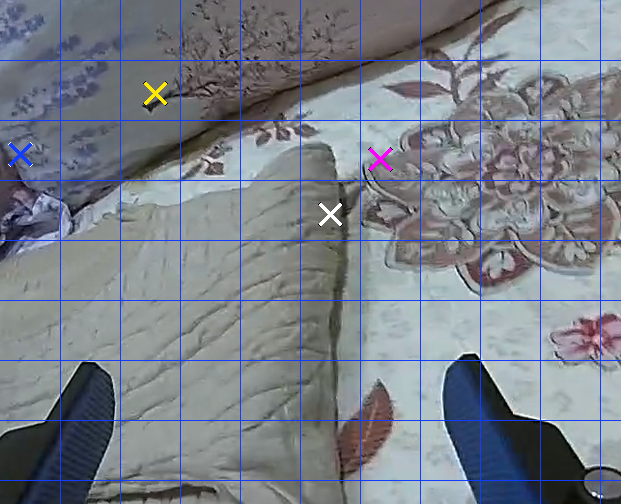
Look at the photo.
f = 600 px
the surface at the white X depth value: 11 in
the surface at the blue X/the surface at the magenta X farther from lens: the surface at the blue X
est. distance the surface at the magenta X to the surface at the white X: 2 in
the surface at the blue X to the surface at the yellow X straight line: 5 in
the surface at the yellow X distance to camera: 14 in
